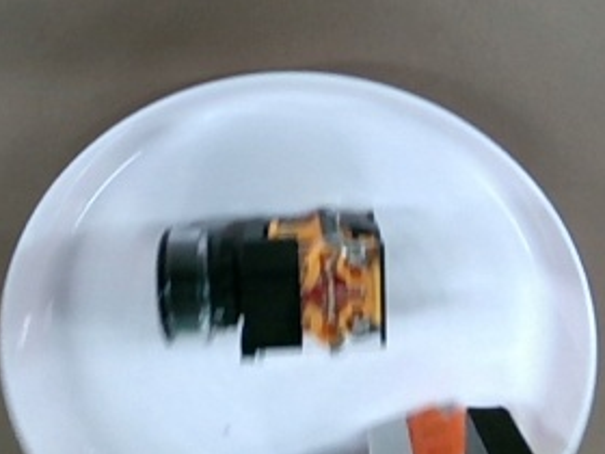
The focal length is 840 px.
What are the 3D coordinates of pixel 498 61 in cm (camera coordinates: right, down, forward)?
(5.9, -5.0, 25.0)

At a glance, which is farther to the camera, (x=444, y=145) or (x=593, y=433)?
(x=593, y=433)

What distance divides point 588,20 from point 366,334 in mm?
114

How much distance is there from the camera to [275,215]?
0.27 meters

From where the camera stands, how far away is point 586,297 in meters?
0.26

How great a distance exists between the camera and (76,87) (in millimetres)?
255

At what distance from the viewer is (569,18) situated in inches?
9.64

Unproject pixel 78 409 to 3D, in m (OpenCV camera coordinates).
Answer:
(-0.075, 0.060, 0.285)

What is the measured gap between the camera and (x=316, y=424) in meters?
0.29

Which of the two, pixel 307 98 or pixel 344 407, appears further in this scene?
pixel 344 407

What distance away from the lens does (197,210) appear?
0.865ft

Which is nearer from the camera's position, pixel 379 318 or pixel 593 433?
pixel 379 318

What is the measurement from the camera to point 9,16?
247 mm

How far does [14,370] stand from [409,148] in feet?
0.47

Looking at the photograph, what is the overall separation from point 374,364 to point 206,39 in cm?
11.9

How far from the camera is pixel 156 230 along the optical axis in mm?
265

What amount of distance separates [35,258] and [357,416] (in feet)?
0.39

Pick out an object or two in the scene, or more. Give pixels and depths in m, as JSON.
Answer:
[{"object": "orange switch", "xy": [273, 282], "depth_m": 0.244}]
